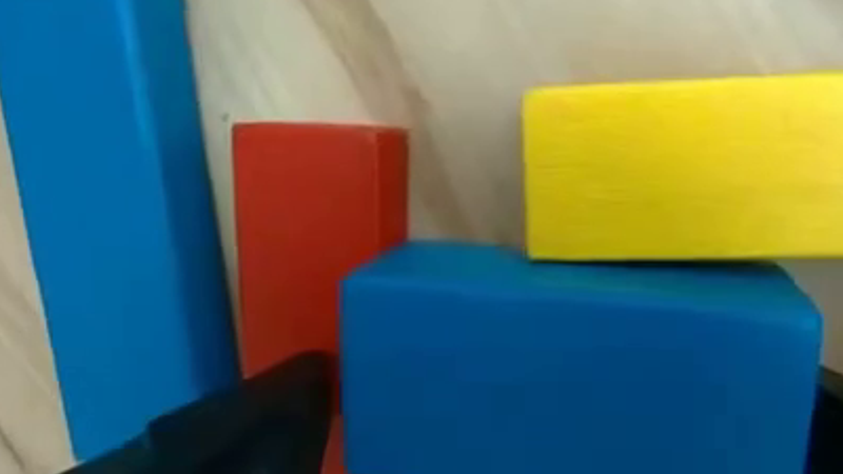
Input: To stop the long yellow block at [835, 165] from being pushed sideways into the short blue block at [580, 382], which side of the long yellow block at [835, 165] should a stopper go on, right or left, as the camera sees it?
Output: left
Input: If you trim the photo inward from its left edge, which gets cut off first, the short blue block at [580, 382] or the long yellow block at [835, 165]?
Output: the short blue block
